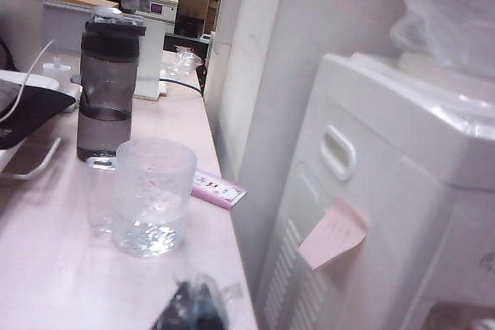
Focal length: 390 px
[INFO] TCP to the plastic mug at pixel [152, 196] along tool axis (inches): 9
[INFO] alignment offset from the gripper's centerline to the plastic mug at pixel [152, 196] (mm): 66 to the left; 146 down
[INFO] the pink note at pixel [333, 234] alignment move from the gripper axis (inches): 5 to the right; 8 down
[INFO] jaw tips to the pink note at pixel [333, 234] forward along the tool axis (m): 0.24
